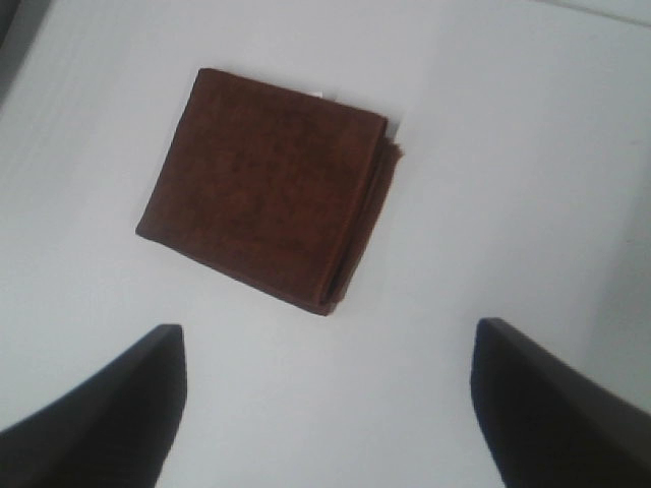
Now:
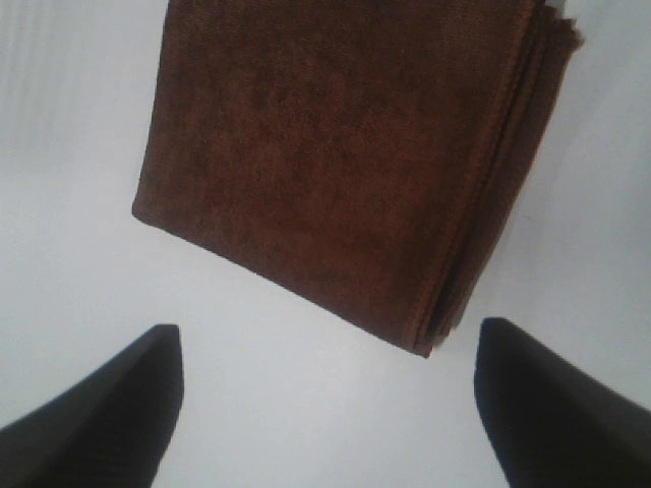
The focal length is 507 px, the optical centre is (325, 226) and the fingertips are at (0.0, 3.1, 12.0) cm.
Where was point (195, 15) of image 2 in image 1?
[202, 120]
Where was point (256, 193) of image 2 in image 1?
[228, 219]
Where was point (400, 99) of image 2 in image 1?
[316, 172]
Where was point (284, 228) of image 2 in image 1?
[245, 239]
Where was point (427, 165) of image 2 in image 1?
[330, 205]
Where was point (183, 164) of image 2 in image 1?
[180, 202]
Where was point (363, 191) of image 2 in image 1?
[294, 218]
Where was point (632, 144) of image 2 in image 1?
[425, 206]
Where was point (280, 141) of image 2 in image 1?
[247, 190]
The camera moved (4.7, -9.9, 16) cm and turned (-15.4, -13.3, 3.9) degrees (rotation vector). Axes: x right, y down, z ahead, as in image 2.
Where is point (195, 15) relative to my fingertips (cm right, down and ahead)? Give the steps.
Match in image 1: (202, 120)
Lens distortion: small
Without the rotation = (202, 120) rotated by (15.4, 13.3, -3.9) degrees = (305, -23)
Disparity in x = 305 - 195 = 110 px
Pixels from centre = 305 - 325 = -20 px
Depth = (focal length * move right - pixels from centre * move ahead) / disparity = (507 * 4.7 - (-20) * 16) / 110 = (2382.9 - (-320)) / 110 = 2702.9 / 110 = 24.6 cm
Right of the camera = (x - centre x) * depth / focal length = (195 - 325) * 24.6 / 507 = -6.3 cm
Down from the camera = (y - centre y) * depth / focal length = (15 - 226) * 24.6 / 507 = -10.2 cm
From the fingertips = (right, down, depth) - fingertips = (-6.3, -10.2, 24.6) - (0.0, 3.1, 12.0) = (-6.3, -13.3, 12.6) cm
Between the fingers? no
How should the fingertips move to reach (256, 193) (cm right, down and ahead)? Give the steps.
Match in image 1: (228, 219)
Lens distortion: small
Without the rotation = (228, 219) rotated by (15.4, 13.3, -3.9) degrees = (341, 82)
Disparity in y = 82 - 193 = -111 px
Pixels from centre = 82 - 226 = -144 px
Depth = (focal length * move down - pixels from centre * move ahead) / disparity = (507 * (-9.9) - (-144) * 16) / (-111) = (-5019.3 - (-2304)) / (-111) = -2715.3 / (-111) = 24.5 cm
Right of the camera = (x - centre x) * depth / focal length = (256 - 325) * 24.5 / 507 = -3.3 cm
Down from the camera = (y - centre y) * depth / focal length = (193 - 226) * 24.5 / 507 = -1.6 cm
From the fingertips = (right, down, depth) - fingertips = (-3.3, -1.6, 24.5) - (0.0, 3.1, 12.0) = (-3.3, -4.7, 12.5) cm
Between the fingers? no
